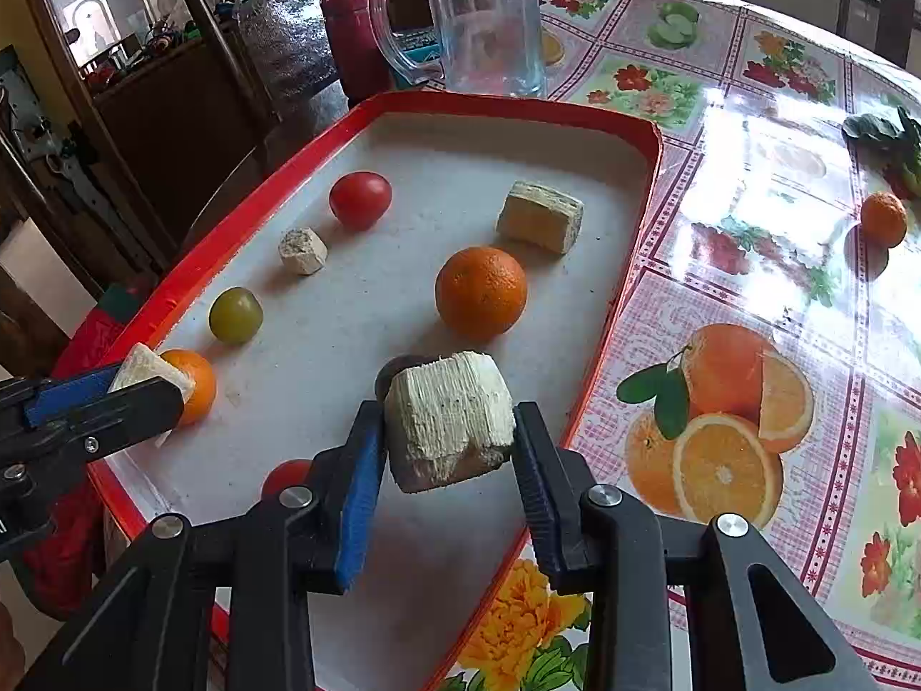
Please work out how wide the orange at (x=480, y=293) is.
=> 3.6cm
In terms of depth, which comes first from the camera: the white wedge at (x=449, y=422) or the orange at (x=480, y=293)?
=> the white wedge
